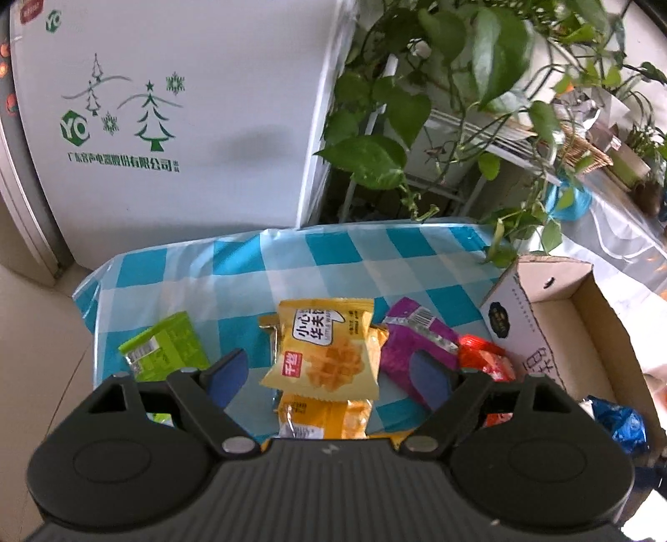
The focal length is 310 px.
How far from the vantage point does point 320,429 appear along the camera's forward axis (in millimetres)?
172

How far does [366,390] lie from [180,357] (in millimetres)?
147

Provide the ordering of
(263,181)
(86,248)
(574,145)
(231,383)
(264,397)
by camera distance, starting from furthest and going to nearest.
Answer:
(86,248) → (574,145) → (263,181) → (264,397) → (231,383)

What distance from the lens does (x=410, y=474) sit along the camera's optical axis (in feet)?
0.166

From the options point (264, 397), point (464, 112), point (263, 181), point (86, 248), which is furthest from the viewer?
point (86, 248)

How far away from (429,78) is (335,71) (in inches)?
5.59

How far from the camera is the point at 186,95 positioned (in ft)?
0.823

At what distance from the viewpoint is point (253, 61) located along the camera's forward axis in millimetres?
222

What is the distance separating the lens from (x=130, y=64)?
219 millimetres

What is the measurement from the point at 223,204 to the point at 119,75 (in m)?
0.214

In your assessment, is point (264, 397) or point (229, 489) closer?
point (229, 489)

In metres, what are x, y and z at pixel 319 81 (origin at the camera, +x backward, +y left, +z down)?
(-0.234, 0.009, -0.174)

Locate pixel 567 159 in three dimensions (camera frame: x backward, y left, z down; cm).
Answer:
(-34.2, -36.0, -18.2)

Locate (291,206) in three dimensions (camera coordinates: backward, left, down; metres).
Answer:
(-0.348, 0.044, -0.083)

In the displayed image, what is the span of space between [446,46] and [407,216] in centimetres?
63.5

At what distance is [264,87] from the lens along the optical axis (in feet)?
0.796

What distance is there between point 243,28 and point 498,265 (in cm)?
42.0

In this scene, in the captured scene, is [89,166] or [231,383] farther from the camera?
[89,166]

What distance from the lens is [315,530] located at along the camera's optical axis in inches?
1.48

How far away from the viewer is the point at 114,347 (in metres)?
0.223

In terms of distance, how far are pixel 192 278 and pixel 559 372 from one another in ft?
1.378

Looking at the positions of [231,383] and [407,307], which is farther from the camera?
[407,307]

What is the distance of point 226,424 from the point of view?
0.220ft
